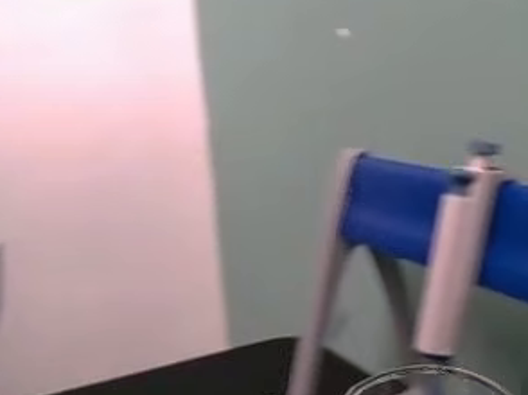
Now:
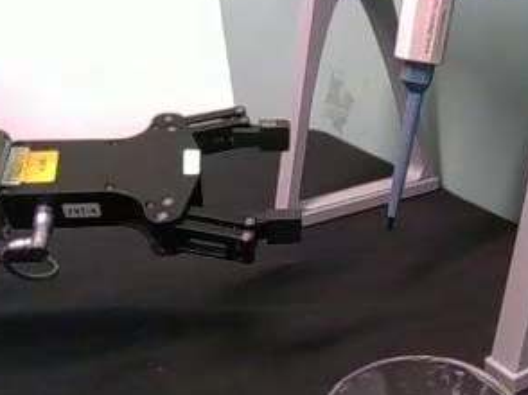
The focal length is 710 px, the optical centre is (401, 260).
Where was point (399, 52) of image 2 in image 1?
[422, 346]
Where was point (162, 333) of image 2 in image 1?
out of view
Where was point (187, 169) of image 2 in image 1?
out of view
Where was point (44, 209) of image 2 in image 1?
out of view
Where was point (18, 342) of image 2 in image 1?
out of view
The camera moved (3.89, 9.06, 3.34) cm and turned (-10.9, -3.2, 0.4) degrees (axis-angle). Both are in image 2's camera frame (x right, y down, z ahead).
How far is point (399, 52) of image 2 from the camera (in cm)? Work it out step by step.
Match in image 1: (422, 346)
Lens distortion: small
Without the rotation = (422, 346) rotated by (10.9, 3.2, -0.4) degrees = (462, 210)
Disparity in y = 210 - 52 = 158 px
Pixels from centre = 210 - 260 = -50 px
Depth = (focal length * move down - pixels from centre * move ahead) / disparity = (710 * 9.06 - (-50) * 3.34) / 158 = (6432.6 - (-167)) / 158 = 6599.6 / 158 = 41.8 cm
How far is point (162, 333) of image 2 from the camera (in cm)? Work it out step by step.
Match in image 1: out of view, so can't triangulate
Depth: about 46.3 cm
